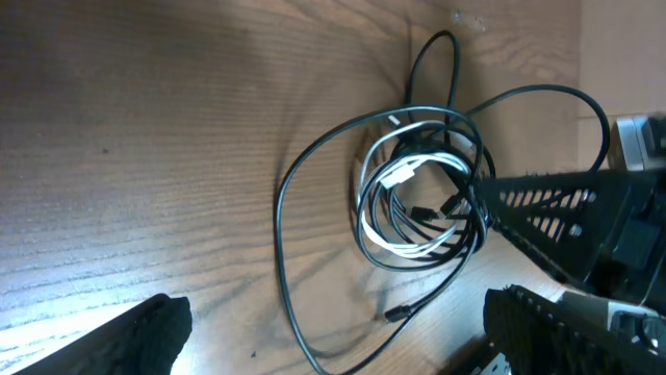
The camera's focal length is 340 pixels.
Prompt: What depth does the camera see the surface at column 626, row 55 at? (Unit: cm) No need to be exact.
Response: around 67 cm

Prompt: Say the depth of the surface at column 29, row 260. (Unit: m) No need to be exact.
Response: around 0.15 m

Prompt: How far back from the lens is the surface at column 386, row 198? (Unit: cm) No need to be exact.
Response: around 31 cm

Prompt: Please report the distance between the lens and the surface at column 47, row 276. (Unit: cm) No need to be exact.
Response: around 16 cm

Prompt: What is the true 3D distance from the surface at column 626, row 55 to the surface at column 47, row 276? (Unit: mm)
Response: around 939 mm

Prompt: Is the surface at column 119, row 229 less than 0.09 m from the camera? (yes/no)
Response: no

